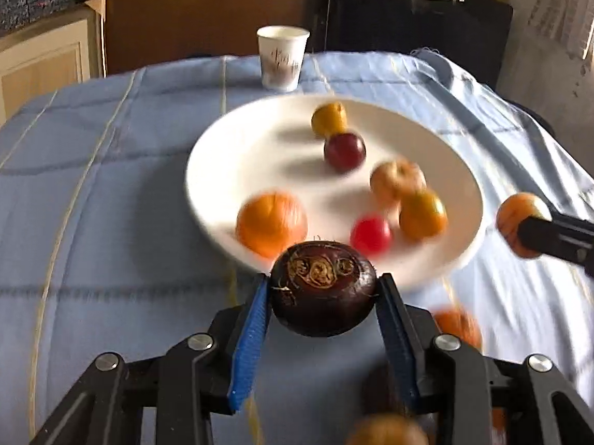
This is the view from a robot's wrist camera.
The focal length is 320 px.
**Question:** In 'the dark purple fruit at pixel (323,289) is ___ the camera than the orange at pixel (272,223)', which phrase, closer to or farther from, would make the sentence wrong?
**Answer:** Farther from

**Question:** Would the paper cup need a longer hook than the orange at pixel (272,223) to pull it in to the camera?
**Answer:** Yes

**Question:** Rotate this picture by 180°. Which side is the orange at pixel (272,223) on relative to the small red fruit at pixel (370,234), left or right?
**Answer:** Right

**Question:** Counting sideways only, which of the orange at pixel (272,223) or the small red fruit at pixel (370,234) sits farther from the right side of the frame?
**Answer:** The orange

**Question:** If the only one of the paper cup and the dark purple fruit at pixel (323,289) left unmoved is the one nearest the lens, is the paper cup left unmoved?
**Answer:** No

